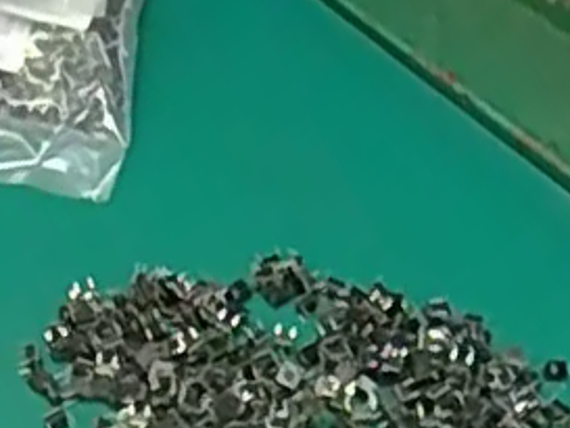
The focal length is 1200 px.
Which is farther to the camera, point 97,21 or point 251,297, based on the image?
point 97,21

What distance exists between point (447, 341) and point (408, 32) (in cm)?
14.3

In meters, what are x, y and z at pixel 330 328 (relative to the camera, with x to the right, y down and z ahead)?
(0.014, 0.034, 0.362)

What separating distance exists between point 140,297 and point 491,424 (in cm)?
10.7

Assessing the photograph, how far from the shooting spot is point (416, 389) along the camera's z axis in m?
0.35

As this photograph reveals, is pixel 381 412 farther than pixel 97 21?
No

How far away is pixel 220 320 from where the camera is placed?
35.7 centimetres

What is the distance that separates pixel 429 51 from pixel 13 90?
0.15m

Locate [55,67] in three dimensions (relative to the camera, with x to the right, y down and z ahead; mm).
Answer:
(-80, -51, 415)

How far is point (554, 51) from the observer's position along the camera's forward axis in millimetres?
444

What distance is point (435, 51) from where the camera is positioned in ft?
1.47

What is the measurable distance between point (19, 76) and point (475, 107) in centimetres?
16.0

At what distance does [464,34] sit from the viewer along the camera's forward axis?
45.2 cm

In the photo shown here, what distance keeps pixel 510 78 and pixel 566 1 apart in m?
0.07

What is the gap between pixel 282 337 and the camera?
358 millimetres

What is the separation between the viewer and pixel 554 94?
43.1 cm

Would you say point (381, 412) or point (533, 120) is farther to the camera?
point (533, 120)

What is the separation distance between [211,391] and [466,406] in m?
0.07

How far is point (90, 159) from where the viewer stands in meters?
0.40

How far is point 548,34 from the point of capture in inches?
17.67

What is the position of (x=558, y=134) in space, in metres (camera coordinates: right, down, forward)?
(0.091, -0.026, 0.422)
